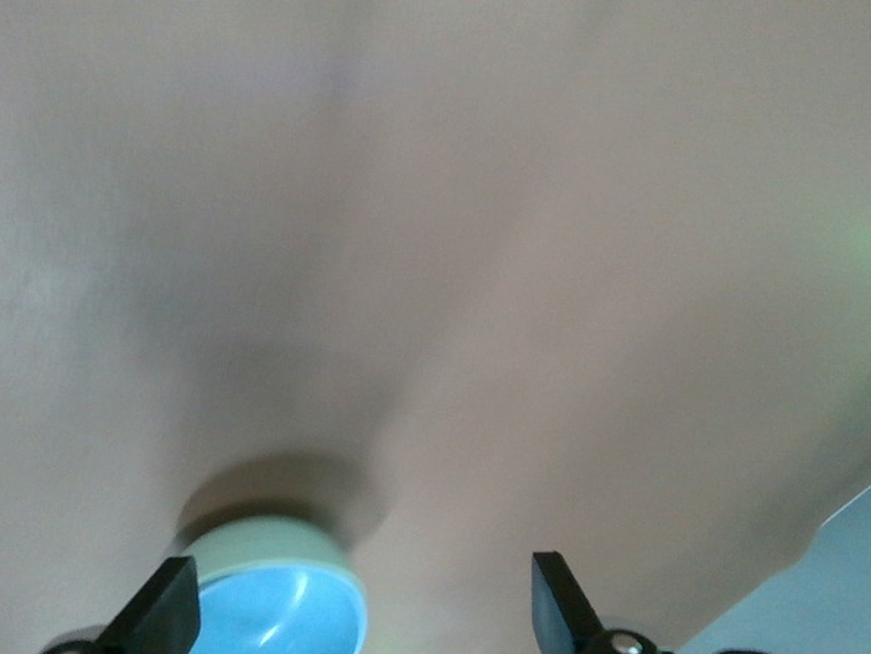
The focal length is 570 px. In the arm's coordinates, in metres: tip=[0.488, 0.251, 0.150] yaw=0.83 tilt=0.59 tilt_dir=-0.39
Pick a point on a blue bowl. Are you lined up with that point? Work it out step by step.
Blue bowl: at (267, 643)
Where the gripper would land: (311, 290)
Gap right in the picture: about -0.063 m
Gap up in the picture: about -0.263 m
Picture right, in the arm's axes = (cos(yaw), sin(yaw)) = (cos(0.83), sin(0.83)) = (0.675, 0.738)
Picture up, in the arm's axes = (-sin(yaw), cos(yaw)) = (-0.738, 0.675)
Move = gap right * picture right + gap up * picture up = -0.063 * (0.675, 0.738) + (-0.263) * (-0.738, 0.675) = (0.152, -0.224) m
New position = tip + move = (0.488, 0.251) + (0.152, -0.224) = (0.640, 0.027) m
Distance to move = sqrt(0.152^2 + (-0.224)^2) = 0.271 m
Lined up (within 0.02 m)? 0.271 >= 0.02, so no
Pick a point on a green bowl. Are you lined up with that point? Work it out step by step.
Green bowl: at (248, 549)
Where the gripper would land: (311, 290)
Gap right in the picture: about -0.056 m
Gap up in the picture: about -0.146 m
Picture right, in the arm's axes = (cos(yaw), sin(yaw)) = (cos(0.83), sin(0.83)) = (0.675, 0.738)
Picture up, in the arm's axes = (-sin(yaw), cos(yaw)) = (-0.738, 0.675)
Move = gap right * picture right + gap up * picture up = -0.056 * (0.675, 0.738) + (-0.146) * (-0.738, 0.675) = (0.070, -0.140) m
New position = tip + move = (0.488, 0.251) + (0.070, -0.140) = (0.558, 0.111) m
Distance to move = sqrt(0.070^2 + (-0.140)^2) = 0.157 m
Lined up (within 0.02 m)? 0.157 >= 0.02, so no
